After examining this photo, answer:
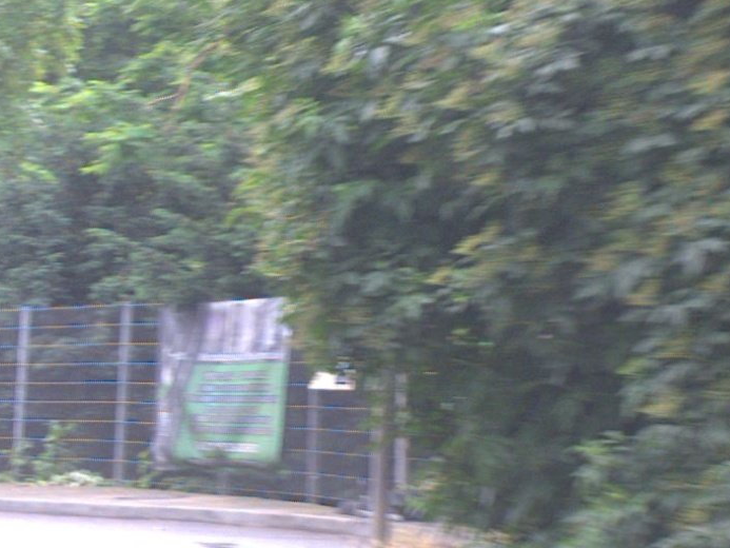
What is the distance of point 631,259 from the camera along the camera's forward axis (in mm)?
12249

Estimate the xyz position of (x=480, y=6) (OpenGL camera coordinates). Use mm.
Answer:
(389, 894, -12243)

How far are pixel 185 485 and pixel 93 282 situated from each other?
185 inches

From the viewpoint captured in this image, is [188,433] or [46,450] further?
[188,433]

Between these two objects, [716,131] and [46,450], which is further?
[46,450]

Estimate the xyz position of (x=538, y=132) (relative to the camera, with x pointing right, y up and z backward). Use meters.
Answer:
(0.56, 0.45, -11.70)

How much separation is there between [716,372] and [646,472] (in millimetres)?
447

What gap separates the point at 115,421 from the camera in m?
40.8

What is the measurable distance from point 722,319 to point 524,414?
1831 mm

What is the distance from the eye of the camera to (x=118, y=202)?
135 ft

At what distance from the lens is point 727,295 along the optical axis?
38.6 feet

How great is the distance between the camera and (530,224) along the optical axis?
1299 cm

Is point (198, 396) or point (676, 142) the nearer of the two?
point (676, 142)

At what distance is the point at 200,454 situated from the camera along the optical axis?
36.2 meters

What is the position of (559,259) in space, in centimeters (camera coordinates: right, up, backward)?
(65, 4, -1202)

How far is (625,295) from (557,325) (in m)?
0.53

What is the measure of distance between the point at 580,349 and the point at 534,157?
77cm

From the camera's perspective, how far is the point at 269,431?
112ft

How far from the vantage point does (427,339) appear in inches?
509

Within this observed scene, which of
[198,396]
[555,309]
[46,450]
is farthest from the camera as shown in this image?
[46,450]

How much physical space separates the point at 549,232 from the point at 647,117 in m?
0.53

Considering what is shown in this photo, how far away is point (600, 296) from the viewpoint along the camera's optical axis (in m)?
12.0

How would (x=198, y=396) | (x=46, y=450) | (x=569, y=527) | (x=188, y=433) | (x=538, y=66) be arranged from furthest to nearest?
(x=188, y=433) > (x=46, y=450) > (x=198, y=396) > (x=569, y=527) > (x=538, y=66)
